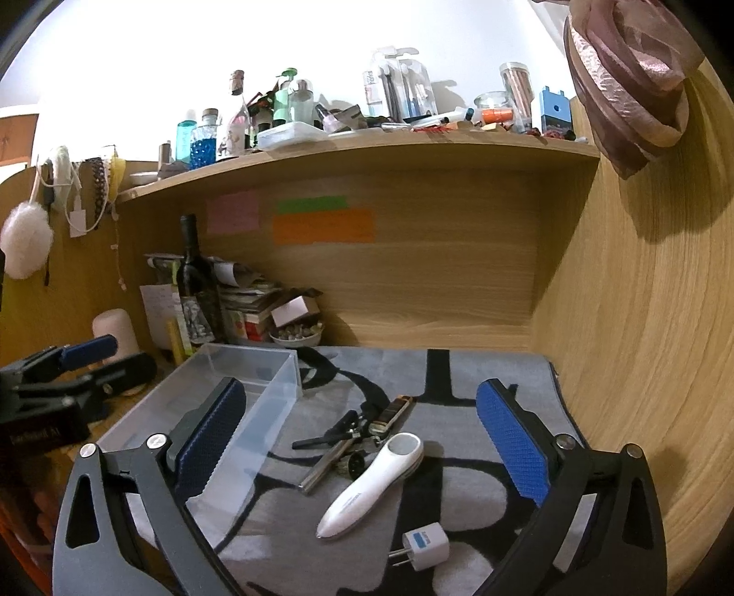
Does the camera see the point at (412, 218) at a greater distance than the point at (391, 537)?
A) No
B) Yes
B) Yes
Quick one: the point at (530, 148) or the point at (523, 392), which is farther out from the camera?
A) the point at (530, 148)
B) the point at (523, 392)
B) the point at (523, 392)
is the point at (335, 314) closer than 760 millimetres to the camera
A) No
B) Yes
B) Yes
